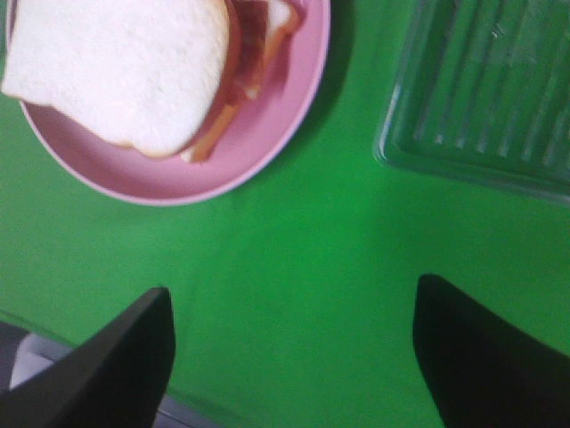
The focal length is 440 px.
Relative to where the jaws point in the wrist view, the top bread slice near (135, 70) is 0.049 metres up.
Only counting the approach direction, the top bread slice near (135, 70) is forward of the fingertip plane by 0.156 metres.
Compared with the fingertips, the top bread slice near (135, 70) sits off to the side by 0.079 metres to the left.
